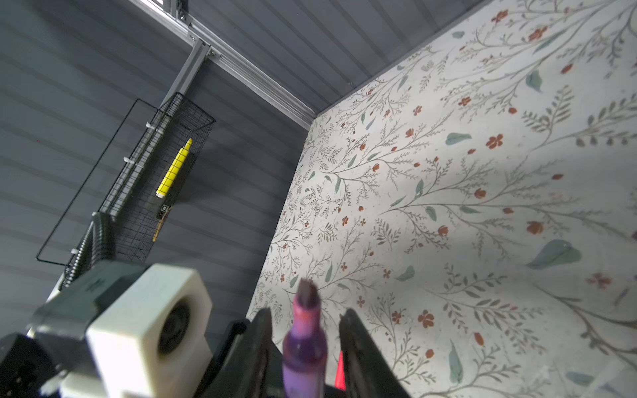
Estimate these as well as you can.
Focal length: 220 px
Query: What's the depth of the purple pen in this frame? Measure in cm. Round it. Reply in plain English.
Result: Estimated at 7 cm.
